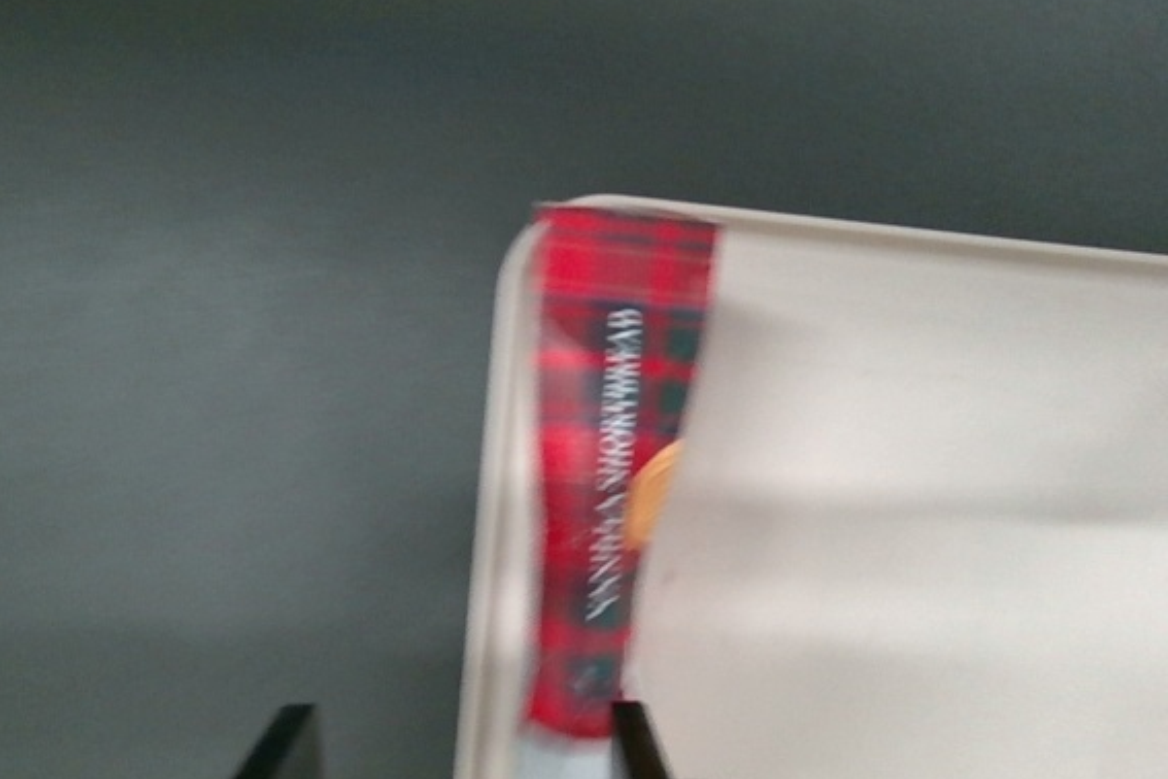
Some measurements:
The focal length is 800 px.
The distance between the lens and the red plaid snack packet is 167 mm.
